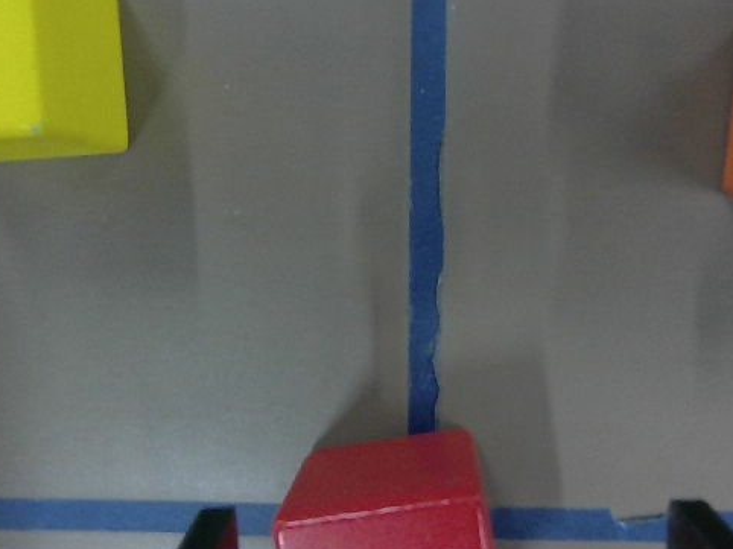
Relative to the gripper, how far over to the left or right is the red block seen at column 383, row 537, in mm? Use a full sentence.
The side-to-side move that centers the gripper on the red block seen at column 383, row 537 is 14mm to the left.
